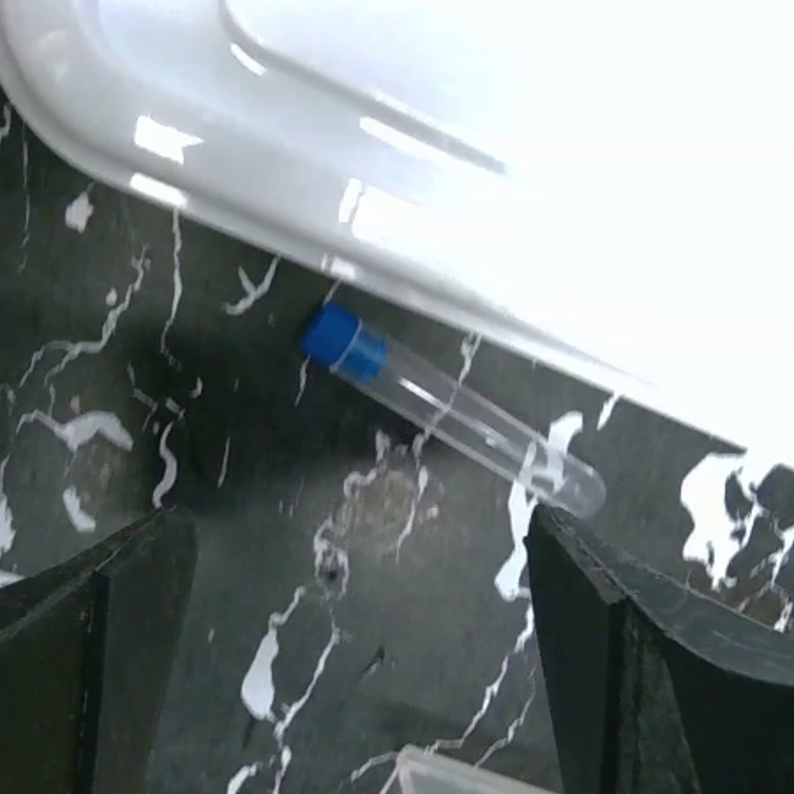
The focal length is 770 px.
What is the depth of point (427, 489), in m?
0.191
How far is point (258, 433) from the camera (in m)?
0.180
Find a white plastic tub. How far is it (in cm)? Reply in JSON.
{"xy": [715, 194], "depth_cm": 16.7}
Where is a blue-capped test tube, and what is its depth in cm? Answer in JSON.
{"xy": [392, 374], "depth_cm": 18.1}
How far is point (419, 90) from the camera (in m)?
0.150
